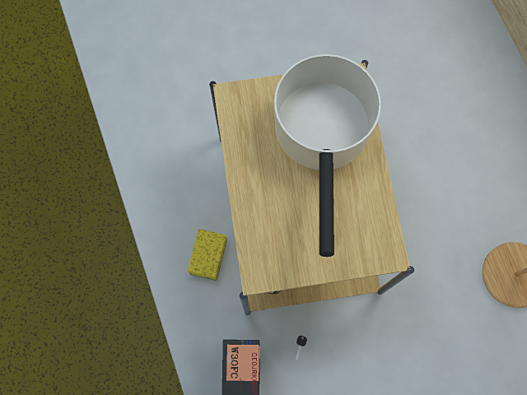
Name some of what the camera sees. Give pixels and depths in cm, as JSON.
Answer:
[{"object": "sponge", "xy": [207, 254], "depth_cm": 125.6}]

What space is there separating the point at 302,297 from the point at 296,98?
0.415 meters

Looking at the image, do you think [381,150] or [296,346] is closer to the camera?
[381,150]

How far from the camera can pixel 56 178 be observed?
2.119m

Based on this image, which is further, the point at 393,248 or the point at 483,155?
the point at 483,155

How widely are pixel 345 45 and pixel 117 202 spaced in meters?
1.023

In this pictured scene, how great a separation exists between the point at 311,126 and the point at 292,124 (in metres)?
0.033

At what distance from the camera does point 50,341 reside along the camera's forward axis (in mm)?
1969

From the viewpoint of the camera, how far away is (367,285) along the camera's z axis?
1.267 meters

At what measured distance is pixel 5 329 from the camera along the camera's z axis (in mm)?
1980

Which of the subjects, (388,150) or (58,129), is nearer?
(388,150)

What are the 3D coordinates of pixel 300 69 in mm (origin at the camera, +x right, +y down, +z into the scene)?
(62, -213, 1032)

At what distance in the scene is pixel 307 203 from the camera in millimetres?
1041

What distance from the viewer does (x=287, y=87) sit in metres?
1.056

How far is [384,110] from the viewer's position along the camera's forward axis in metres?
1.384

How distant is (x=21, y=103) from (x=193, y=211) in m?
1.185

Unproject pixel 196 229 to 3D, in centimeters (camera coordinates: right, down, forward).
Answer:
(-14.2, 6.7, 130.9)

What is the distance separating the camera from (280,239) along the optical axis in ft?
3.358
